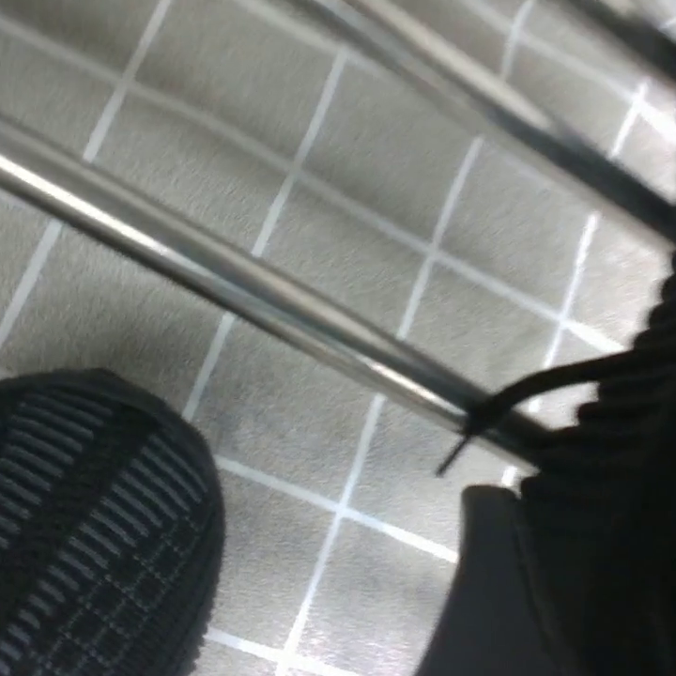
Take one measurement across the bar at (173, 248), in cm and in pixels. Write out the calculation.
Real size ≈ 1.0 cm
Endpoints: (160, 273), (189, 220)
Size in the image = sqrt((189 - 160)^2 + (273 - 220)^2) = 60 px
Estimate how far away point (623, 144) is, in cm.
27.1
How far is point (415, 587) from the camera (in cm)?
23.3
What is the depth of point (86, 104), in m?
0.213
